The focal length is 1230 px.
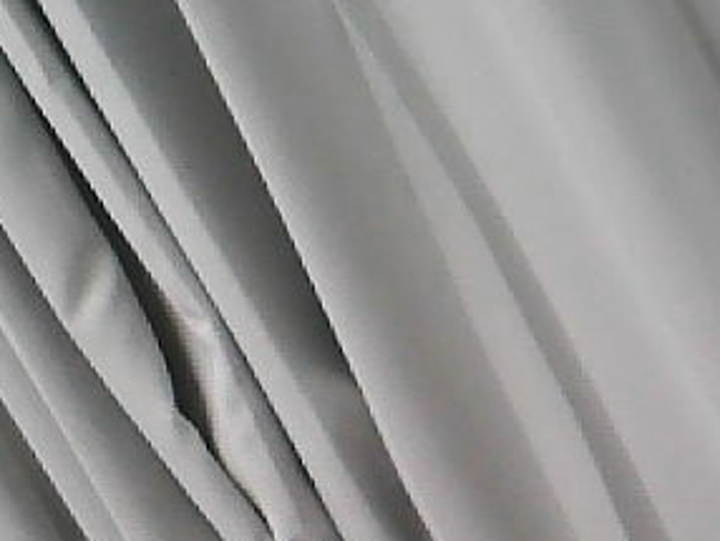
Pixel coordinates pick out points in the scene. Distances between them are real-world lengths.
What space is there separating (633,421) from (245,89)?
301 mm

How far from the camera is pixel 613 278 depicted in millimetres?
707

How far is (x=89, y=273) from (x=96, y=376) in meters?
0.068

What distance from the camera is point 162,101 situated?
75.0 cm

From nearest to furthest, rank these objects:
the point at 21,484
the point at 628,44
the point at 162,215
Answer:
the point at 628,44 < the point at 162,215 < the point at 21,484

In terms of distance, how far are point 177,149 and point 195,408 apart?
0.526ft

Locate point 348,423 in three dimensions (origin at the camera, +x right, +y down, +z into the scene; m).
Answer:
(-0.007, 0.095, 0.759)

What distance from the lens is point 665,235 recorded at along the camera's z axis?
26.68 inches

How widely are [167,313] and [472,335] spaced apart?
7.55 inches

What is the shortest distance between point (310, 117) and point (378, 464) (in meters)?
0.215

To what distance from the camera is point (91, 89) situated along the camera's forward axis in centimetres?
75.9

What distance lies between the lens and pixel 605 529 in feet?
2.443

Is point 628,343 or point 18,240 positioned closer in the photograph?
point 628,343

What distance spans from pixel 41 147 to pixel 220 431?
20.6cm

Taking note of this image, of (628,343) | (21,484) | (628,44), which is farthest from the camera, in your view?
(21,484)

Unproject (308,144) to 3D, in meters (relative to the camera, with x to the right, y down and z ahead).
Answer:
(-0.029, -0.073, 0.736)

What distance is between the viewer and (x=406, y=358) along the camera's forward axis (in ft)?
2.432

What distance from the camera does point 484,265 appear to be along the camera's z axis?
740 mm

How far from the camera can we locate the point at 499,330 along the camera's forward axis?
74.4 centimetres

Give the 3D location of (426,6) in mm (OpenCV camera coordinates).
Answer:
(39, -150, 719)

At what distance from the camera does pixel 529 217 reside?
0.726 metres

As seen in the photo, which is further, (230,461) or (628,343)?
(230,461)

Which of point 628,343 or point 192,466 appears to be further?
point 192,466
